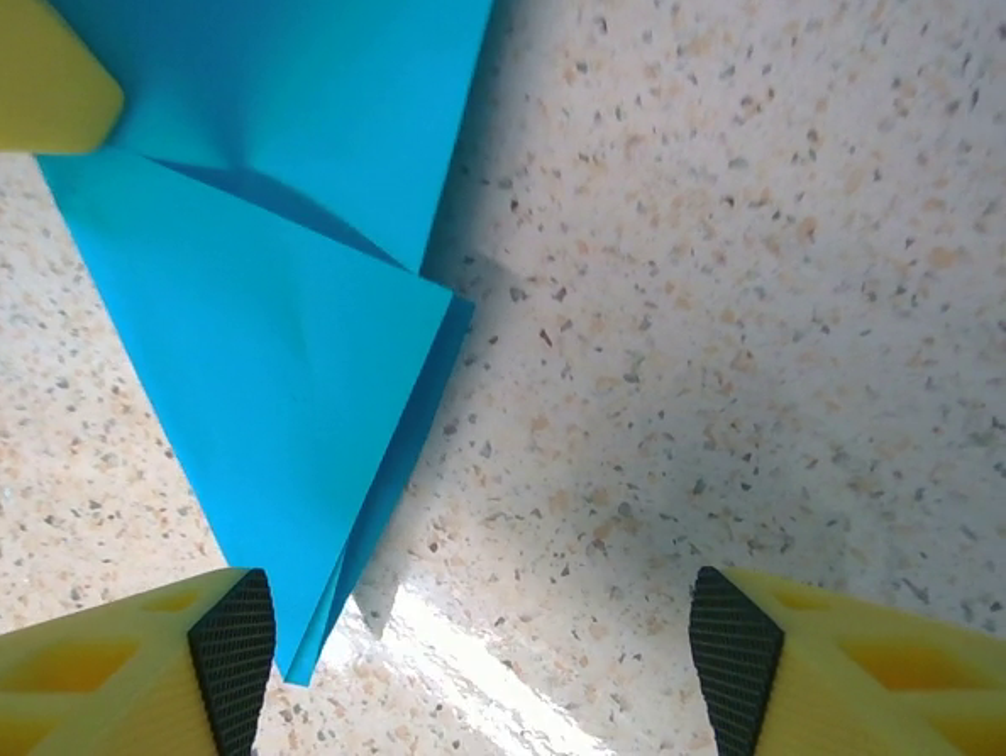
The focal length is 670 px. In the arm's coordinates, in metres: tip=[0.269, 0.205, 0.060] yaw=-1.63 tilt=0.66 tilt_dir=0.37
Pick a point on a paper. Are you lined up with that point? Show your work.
Paper: at (288, 350)
Going straight down, the gripper lands at: (558, 545)
Error right in the picture ≈ -0.053 m
Error up in the picture ≈ 0.042 m
Picture right, in the arm's axes = (cos(yaw), sin(yaw)) = (cos(-1.63), sin(-1.63)) = (-0.059, -0.998)
Picture up, in the arm's axes = (-sin(yaw), cos(yaw)) = (0.998, -0.059)
Move = error right * picture right + error up * picture up = -0.053 * (-0.059, -0.998) + 0.042 * (0.998, -0.059) = (0.045, 0.050) m
New position = tip + move = (0.269, 0.205) + (0.045, 0.050) = (0.314, 0.255) m
Length of the move = sqrt(0.045^2 + 0.050^2) = 0.067 m
Lined up (within 0.02 m)? 0.067 >= 0.02, so no
